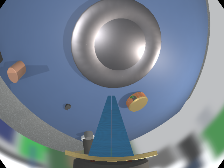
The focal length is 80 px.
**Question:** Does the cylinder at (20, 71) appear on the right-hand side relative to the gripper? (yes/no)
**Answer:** no

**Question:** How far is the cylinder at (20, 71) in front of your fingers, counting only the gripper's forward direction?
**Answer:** 2.0 centimetres.

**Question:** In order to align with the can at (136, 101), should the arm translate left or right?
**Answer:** The can at (136, 101)? right.

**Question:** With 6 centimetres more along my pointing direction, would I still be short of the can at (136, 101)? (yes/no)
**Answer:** yes

